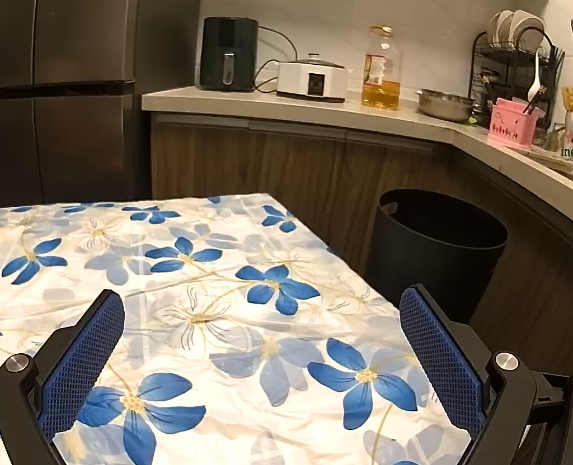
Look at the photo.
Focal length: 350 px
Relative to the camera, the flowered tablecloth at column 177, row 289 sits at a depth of 0.372 m.
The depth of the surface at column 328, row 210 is 1.099 m.
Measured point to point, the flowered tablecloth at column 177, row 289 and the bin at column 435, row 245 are 0.320 m apart.
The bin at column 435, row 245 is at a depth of 0.411 m.
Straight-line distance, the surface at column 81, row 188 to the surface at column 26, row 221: 0.570 m.
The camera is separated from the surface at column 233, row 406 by 0.258 m.
